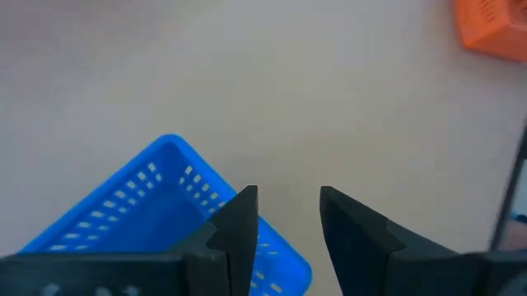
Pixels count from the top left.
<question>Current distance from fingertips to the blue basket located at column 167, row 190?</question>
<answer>About 11 centimeters</answer>
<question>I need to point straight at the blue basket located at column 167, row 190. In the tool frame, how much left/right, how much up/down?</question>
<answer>8 centimeters to the left; 3 centimeters down</answer>
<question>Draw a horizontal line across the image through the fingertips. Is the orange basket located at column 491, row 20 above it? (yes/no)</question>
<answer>Yes</answer>
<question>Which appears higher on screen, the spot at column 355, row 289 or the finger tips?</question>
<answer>The finger tips</answer>
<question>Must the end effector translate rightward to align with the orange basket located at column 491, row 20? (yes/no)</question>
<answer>Yes</answer>
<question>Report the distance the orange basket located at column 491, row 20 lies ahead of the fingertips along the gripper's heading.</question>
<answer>About 24 centimeters</answer>
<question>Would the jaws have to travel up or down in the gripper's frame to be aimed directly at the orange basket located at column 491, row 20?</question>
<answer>Up</answer>
